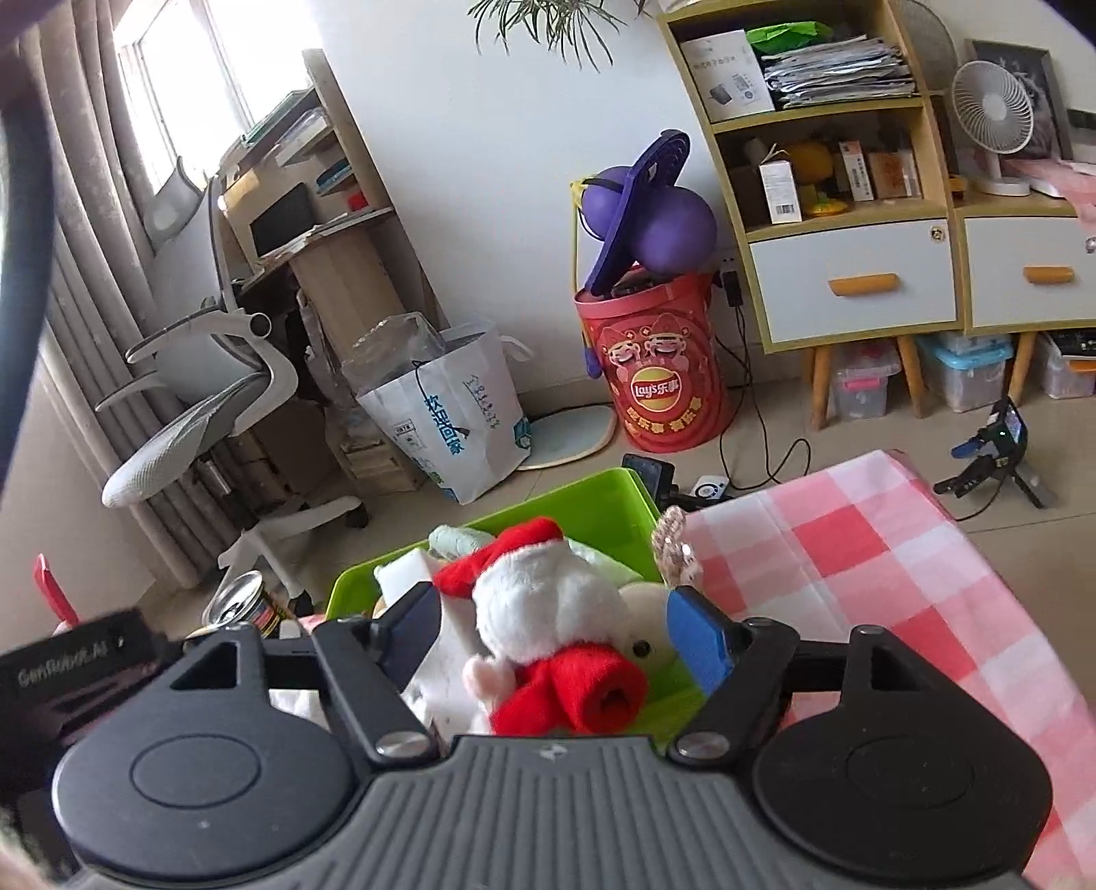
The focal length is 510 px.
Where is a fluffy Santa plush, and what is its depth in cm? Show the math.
Position in the image: (549, 619)
Opposite edges: (491, 651), (628, 609)
Size in pixels = sqrt((628 - 491)**2 + (651 - 609)**2) = 143 px
Real size ~ 6.2 cm
Distance from the camera = focal length * real size / size in pixels = 510 * 6.2 / 143 = 22.1 cm
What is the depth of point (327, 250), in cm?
106.8
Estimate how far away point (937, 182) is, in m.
0.53
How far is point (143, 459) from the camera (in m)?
0.83
